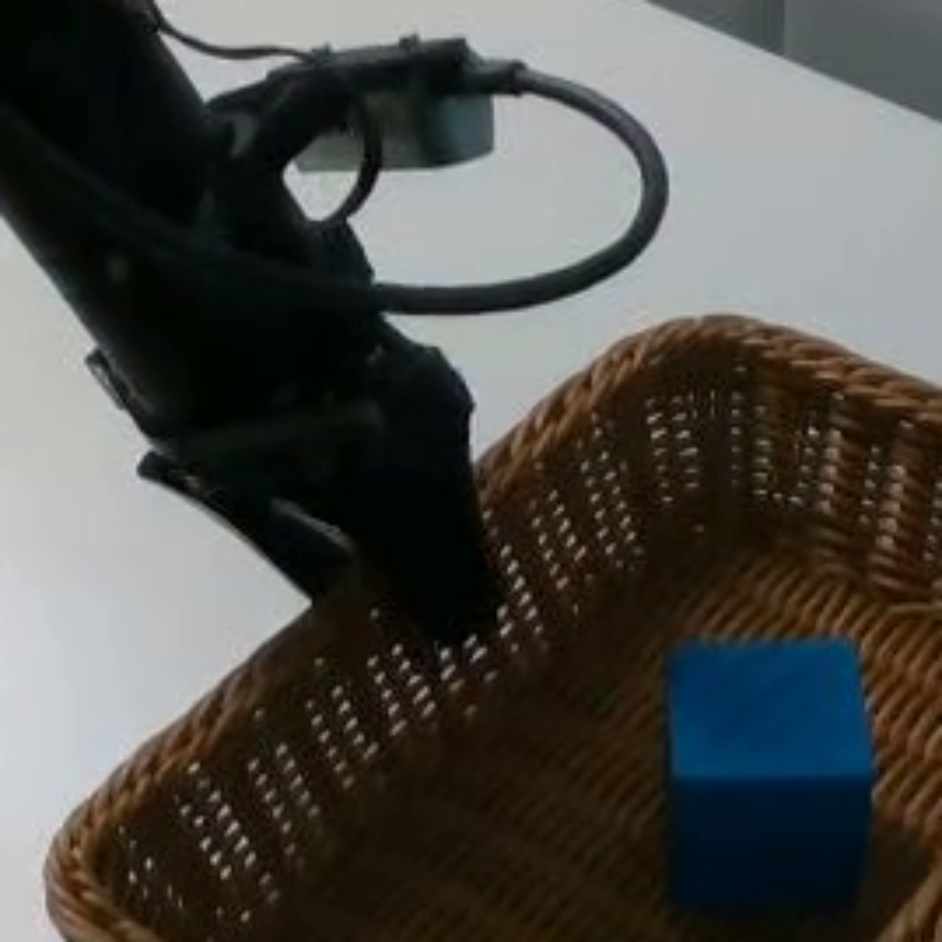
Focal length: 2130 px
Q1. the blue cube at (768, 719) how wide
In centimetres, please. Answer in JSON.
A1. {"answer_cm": 5}

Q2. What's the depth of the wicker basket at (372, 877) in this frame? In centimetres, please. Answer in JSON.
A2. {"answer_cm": 59}

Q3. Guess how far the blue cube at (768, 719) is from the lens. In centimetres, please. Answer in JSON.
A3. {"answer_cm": 54}

